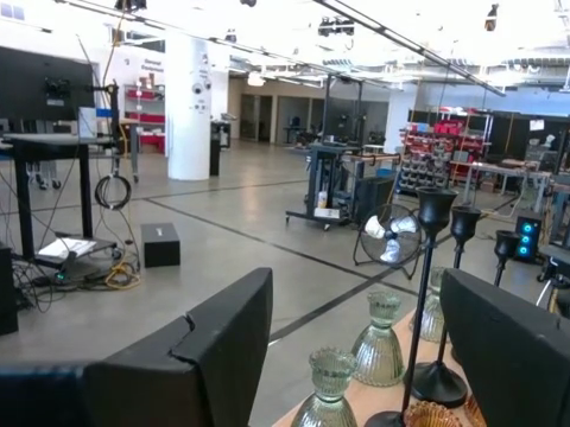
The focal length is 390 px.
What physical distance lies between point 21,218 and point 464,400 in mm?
3162

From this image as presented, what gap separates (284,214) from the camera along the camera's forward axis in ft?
16.093

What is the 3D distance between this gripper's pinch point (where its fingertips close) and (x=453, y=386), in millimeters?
368

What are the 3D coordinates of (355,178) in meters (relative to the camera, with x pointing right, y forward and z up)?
(0.821, 4.377, 0.403)

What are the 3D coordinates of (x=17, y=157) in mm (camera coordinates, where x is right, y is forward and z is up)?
(-1734, 2678, 368)

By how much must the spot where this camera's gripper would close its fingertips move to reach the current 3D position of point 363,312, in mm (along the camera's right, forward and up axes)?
(526, 2490, -662)

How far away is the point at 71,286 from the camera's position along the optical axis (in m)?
2.727

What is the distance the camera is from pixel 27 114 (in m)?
2.606

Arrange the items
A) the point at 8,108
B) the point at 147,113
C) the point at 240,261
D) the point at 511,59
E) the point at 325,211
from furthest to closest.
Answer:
the point at 147,113, the point at 511,59, the point at 325,211, the point at 240,261, the point at 8,108

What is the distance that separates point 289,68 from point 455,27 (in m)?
2.402

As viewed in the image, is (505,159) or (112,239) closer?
(112,239)

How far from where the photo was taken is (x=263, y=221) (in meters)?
4.510

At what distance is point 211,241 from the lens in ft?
12.448

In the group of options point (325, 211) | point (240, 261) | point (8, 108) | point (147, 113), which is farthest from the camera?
point (147, 113)

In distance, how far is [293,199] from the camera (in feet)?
18.361

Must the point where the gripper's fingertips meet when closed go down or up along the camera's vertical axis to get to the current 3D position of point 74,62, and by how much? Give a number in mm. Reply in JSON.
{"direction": "up", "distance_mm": 1083}

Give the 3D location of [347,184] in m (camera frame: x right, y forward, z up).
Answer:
(0.757, 4.572, 0.349)

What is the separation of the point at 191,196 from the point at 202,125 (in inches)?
47.37

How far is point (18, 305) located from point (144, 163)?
4.694m

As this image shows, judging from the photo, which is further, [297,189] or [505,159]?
[297,189]

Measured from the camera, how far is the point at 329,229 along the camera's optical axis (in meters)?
4.359

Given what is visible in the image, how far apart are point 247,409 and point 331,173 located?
14.460 ft

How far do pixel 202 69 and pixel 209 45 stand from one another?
407 millimetres

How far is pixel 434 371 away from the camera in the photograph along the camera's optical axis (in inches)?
16.52

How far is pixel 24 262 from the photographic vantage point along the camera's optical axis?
9.287 feet

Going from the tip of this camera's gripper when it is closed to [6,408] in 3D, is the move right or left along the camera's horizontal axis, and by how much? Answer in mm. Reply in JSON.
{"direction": "left", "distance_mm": 48}

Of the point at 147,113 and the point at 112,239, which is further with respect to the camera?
the point at 147,113
